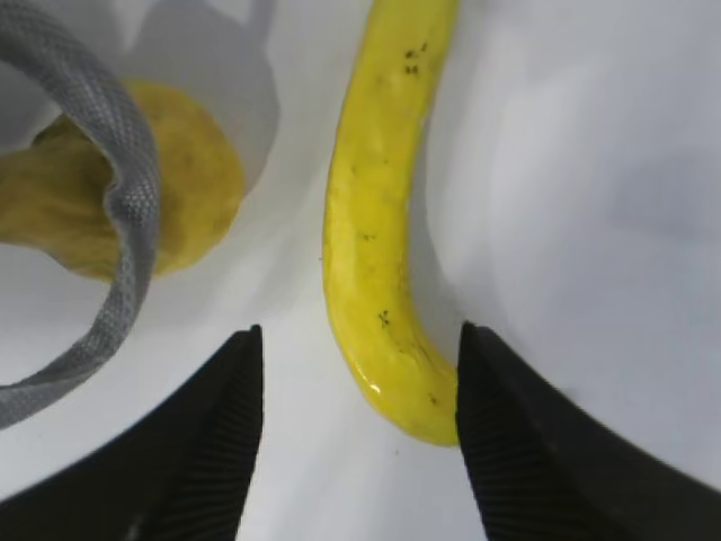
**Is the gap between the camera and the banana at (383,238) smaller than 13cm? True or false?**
false

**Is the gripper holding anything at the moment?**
No, its dark fingers are open with nothing gripped between them.

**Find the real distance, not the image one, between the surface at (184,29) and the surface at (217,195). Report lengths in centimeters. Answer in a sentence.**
As the crow flies, the surface at (184,29) to the surface at (217,195) is 9.4cm.

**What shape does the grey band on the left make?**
A curved arc

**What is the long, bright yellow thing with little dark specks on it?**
It looks like a banana, possibly a toy one.

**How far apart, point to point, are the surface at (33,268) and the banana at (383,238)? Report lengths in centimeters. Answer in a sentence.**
A string stretched from the surface at (33,268) to the banana at (383,238) would measure 16.2cm.

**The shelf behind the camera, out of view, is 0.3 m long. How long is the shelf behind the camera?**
0.3 m

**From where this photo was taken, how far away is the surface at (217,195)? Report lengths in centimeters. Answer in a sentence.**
In this image, the depth of the surface at (217,195) is roughly 20.4cm.

